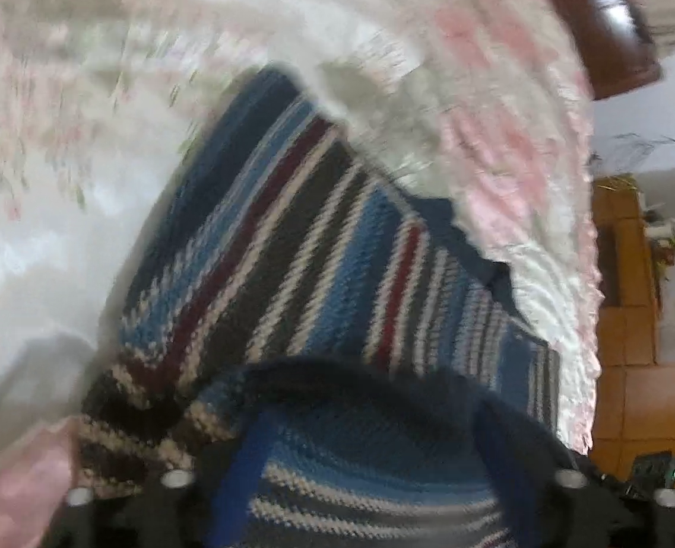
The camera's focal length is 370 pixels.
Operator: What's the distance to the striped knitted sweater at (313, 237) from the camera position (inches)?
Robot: That's 7.9 in.
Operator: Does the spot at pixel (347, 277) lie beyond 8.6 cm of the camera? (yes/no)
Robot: Yes.
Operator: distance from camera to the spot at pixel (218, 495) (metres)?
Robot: Roughly 0.068 m.
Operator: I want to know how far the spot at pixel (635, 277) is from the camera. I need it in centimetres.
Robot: 146.7 cm.
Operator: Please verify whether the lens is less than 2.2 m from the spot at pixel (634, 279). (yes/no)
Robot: Yes.
